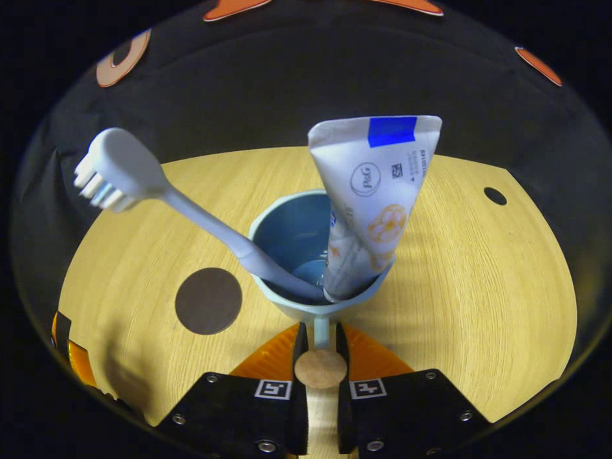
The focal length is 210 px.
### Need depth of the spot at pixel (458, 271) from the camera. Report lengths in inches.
8.0 inches

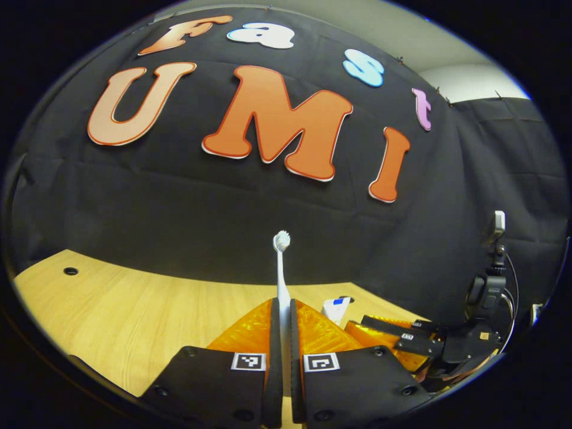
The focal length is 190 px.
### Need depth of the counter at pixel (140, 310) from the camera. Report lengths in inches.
11.5 inches

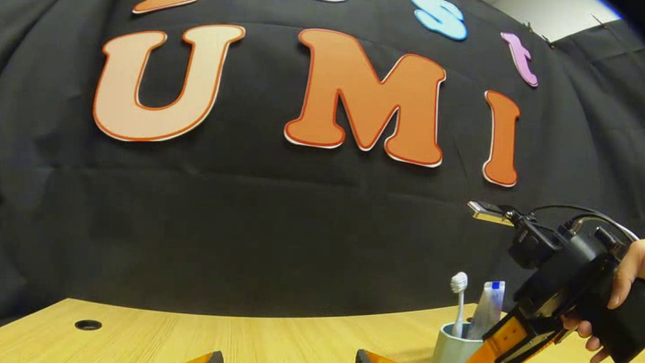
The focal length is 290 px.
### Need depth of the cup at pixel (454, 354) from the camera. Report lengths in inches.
10.0 inches

